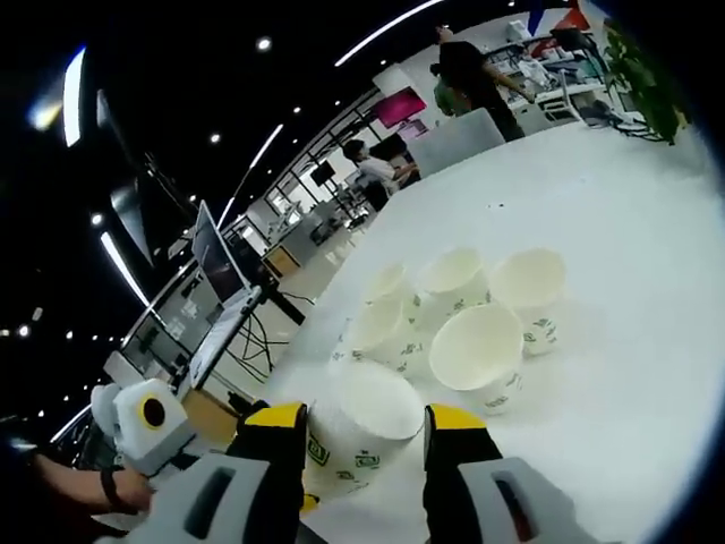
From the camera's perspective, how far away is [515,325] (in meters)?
0.145

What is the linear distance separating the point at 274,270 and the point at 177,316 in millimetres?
2532

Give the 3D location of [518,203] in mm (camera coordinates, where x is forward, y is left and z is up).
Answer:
(384, -313, 180)

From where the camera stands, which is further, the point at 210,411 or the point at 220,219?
the point at 220,219

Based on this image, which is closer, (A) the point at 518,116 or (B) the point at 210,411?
(B) the point at 210,411

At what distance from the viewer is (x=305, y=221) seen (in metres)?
4.547

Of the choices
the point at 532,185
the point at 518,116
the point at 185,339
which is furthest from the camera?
the point at 185,339

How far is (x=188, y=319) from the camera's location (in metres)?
4.172

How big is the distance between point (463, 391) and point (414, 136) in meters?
2.789

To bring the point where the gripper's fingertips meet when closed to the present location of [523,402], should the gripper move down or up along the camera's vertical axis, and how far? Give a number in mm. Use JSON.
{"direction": "down", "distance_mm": 44}

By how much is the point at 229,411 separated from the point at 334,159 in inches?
182.13

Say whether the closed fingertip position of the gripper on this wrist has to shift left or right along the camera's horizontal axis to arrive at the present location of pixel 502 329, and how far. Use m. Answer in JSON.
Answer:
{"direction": "right", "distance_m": 0.092}

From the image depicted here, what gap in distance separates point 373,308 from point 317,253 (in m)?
4.420

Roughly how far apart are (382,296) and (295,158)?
5.400 m

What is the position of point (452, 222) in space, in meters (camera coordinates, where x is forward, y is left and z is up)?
(0.501, -0.202, 0.158)

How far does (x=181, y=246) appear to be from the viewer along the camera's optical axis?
3.737 m

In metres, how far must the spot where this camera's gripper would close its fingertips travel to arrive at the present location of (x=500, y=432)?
0.129

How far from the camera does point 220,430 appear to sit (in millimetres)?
1351

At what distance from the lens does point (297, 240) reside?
173.88 inches

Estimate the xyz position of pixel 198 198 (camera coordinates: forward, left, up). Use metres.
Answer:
(3.439, 3.124, 1.761)

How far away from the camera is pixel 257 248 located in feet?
16.484

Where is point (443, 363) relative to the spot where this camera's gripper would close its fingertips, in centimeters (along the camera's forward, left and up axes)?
(4.0, -4.9, 0.1)

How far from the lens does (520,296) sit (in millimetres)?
159

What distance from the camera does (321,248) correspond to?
15.186ft

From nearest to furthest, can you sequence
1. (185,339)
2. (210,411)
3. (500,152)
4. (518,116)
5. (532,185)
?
(532,185) < (500,152) < (210,411) < (518,116) < (185,339)

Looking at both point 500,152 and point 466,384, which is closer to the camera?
point 466,384

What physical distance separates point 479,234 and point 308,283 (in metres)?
3.170
